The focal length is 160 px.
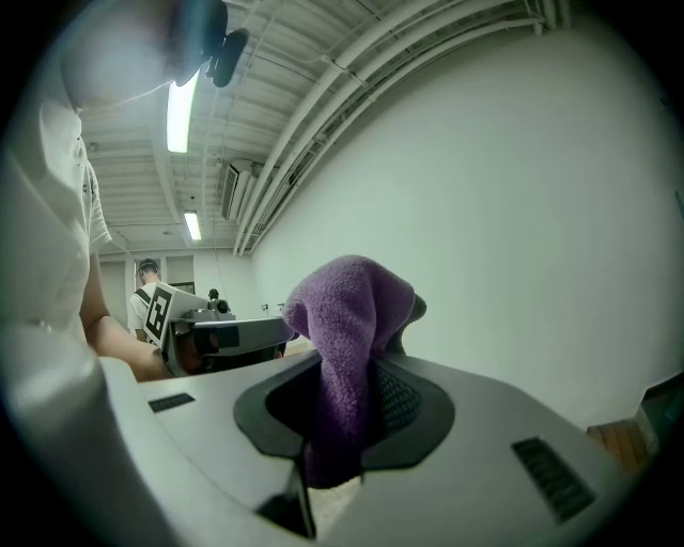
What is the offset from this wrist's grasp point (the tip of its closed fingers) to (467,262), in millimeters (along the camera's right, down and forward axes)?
(593, -95, 555)

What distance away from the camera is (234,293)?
3.333m

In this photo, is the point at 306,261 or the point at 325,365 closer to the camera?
the point at 325,365

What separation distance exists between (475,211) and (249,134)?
194.5 centimetres

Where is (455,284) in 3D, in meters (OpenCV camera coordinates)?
(0.554, 0.067, 0.711)

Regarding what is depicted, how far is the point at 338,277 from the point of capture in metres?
0.096

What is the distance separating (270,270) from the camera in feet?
8.557

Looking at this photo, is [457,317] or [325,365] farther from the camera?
[457,317]

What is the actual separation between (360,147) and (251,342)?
1421 mm

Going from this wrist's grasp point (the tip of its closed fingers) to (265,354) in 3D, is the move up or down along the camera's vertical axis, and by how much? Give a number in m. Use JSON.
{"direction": "down", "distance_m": 0.033}

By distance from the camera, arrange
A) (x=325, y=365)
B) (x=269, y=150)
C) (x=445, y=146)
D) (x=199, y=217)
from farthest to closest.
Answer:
(x=199, y=217)
(x=269, y=150)
(x=445, y=146)
(x=325, y=365)

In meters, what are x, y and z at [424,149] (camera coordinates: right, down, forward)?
(0.463, -0.705, 0.745)

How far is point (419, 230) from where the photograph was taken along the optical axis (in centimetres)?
83.9

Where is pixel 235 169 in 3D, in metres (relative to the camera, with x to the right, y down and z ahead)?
(-1.150, -1.079, 1.354)

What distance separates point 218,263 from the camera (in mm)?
3268

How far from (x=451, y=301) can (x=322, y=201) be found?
1.337 m

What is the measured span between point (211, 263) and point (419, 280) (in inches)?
166.18

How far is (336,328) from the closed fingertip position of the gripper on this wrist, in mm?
32

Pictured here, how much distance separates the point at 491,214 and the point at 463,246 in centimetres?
19.9

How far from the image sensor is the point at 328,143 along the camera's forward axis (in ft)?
3.825

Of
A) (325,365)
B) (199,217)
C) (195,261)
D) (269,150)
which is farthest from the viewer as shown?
(195,261)

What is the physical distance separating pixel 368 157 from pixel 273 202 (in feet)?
5.050

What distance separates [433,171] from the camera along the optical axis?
29.00 inches

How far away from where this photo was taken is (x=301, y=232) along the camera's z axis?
5.806ft

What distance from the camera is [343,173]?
1.239m

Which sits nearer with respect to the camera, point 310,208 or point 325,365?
point 325,365

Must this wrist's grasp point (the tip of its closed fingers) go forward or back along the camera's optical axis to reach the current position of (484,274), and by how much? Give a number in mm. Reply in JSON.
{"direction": "forward", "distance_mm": 498}
